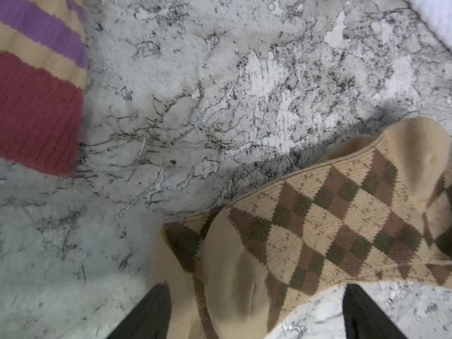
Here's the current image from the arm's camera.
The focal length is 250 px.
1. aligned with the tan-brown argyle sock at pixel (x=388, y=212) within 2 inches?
no
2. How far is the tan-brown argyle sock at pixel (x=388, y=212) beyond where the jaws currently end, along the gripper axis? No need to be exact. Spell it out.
three inches
